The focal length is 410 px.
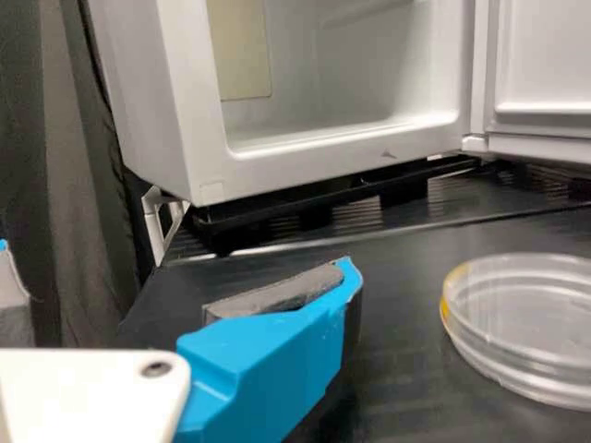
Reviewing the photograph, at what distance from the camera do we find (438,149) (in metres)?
0.441

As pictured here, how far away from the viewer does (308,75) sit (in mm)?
632

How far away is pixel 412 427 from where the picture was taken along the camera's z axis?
0.141 metres

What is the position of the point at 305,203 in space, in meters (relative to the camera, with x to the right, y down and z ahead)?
(0.011, -0.013, 0.352)

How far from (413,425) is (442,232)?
0.211m

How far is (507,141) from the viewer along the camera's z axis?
1.345 ft

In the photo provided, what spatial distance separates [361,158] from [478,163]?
6.85 inches

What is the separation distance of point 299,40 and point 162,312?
495mm

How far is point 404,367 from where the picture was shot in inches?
6.81

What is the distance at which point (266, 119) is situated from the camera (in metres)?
0.629

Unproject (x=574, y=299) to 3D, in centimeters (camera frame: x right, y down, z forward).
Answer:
(13.2, 3.8, 19.5)

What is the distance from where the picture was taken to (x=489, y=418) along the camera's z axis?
5.58 inches

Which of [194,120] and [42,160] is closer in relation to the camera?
[194,120]

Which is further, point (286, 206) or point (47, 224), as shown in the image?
point (47, 224)

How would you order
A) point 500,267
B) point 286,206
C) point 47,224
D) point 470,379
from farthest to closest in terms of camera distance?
point 47,224
point 286,206
point 500,267
point 470,379

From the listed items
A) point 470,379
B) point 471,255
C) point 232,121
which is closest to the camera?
point 470,379

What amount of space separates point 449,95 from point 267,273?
0.295 meters

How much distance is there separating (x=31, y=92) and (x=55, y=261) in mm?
296

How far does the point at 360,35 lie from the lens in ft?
1.783

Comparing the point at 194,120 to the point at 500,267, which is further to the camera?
the point at 194,120

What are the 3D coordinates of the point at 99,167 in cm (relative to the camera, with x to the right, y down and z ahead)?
(-34.2, -9.0, 74.0)

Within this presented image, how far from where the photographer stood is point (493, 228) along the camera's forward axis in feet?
1.059

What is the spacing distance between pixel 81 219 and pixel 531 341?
0.747m
